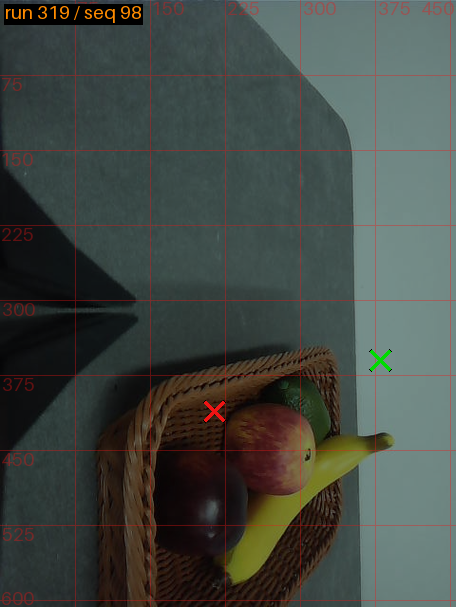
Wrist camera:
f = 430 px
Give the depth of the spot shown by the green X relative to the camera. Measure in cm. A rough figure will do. 69 cm
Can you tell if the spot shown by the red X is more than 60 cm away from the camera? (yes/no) no
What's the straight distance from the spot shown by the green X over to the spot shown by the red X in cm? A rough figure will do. 43 cm
